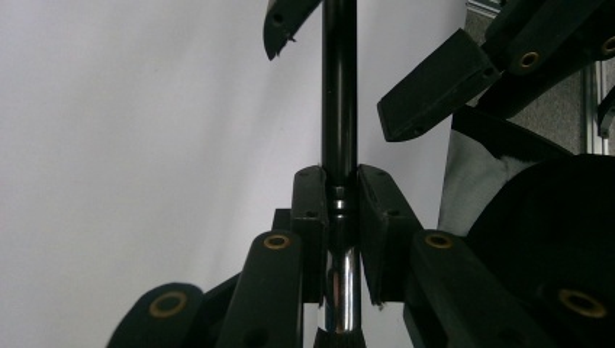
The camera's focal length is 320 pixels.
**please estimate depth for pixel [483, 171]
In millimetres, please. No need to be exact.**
381 millimetres

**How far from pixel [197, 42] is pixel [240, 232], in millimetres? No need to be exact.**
128 millimetres

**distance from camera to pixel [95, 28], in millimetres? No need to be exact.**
198 millimetres

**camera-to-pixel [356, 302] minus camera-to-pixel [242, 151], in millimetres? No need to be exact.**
-104 millimetres

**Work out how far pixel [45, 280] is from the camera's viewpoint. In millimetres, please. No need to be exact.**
158 millimetres

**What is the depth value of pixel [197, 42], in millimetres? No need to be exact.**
206 millimetres

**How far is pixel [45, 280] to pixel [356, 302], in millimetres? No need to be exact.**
164 millimetres

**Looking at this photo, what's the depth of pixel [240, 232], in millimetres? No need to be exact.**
179 millimetres

